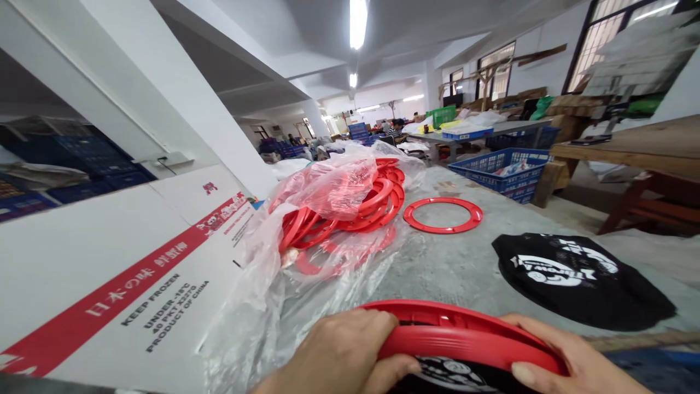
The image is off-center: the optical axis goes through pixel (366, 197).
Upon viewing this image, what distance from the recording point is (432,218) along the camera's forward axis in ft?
2.312

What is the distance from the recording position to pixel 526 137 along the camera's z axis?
2687 millimetres

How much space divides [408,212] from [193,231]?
708 millimetres

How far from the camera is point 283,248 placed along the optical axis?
0.578 meters

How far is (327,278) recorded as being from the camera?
0.482 meters

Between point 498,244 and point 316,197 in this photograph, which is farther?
point 316,197

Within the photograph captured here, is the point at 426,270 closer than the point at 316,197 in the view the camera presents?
Yes

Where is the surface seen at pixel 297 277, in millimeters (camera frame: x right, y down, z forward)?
(-223, 344, 558)

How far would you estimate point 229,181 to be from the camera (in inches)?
24.95

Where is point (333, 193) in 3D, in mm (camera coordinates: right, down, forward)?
(-121, -14, 651)

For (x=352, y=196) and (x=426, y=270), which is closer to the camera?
(x=426, y=270)

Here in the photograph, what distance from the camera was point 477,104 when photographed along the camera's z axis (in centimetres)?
377.6

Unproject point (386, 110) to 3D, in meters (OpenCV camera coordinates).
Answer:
(0.672, -3.800, 5.730)

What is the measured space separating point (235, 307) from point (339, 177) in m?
0.580

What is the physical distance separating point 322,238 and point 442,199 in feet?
1.906

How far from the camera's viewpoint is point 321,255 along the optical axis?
0.583 m

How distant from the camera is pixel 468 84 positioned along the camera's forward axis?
434.4 centimetres

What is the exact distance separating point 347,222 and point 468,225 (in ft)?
1.507

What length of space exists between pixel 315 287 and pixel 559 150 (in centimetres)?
174.3

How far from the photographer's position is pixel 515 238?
51.6 cm

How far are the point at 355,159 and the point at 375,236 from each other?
21.44 inches
